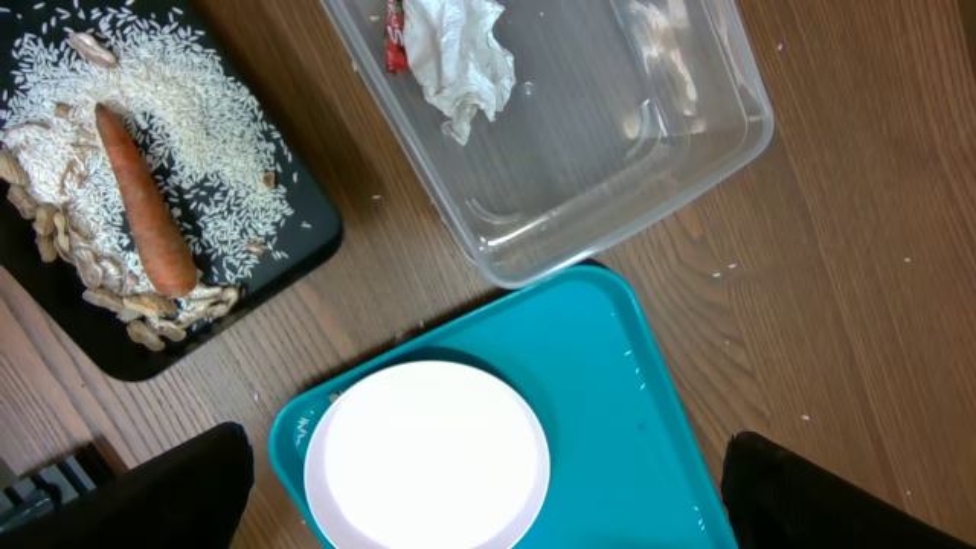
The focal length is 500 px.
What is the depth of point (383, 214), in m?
0.36
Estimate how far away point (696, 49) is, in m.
0.36
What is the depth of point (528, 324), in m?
0.39
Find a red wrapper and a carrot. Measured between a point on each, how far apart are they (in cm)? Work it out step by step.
Red wrapper: at (398, 66), depth ≈ 32.1 cm
Carrot: at (160, 244), depth ≈ 31.1 cm
Offset in the image plane ≈ 18.9 cm
Depth offset = 32.1 - 31.1 = 1.0 cm
Straight-line distance = √(offset in the image plane² + depth offset²) = √(18.9² + 1.0²) = 18.9 cm
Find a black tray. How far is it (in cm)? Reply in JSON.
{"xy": [124, 359], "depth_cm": 33.6}
